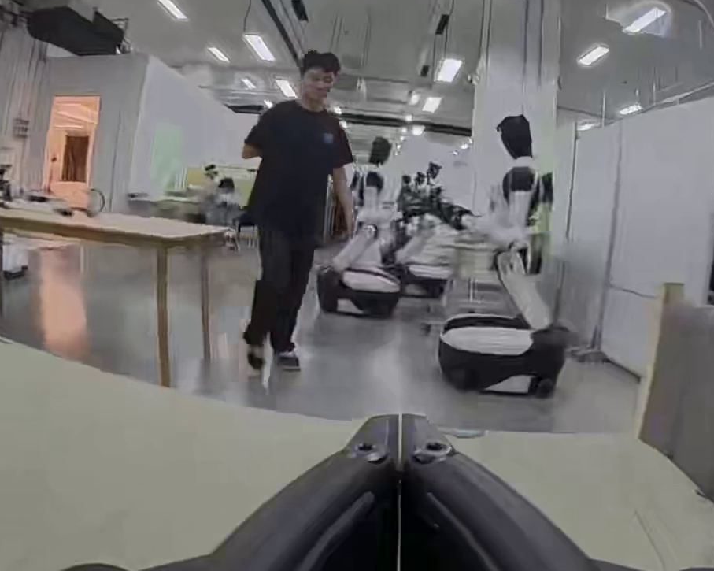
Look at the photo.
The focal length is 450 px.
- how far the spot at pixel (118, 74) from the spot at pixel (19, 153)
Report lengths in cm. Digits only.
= 227.8
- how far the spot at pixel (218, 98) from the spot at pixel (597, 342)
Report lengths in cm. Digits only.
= 826.3
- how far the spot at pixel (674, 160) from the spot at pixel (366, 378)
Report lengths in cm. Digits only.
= 226.4
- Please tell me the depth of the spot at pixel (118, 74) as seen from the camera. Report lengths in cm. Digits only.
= 617.8
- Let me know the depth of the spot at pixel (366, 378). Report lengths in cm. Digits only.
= 250.8
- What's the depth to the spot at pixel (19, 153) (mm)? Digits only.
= 6122
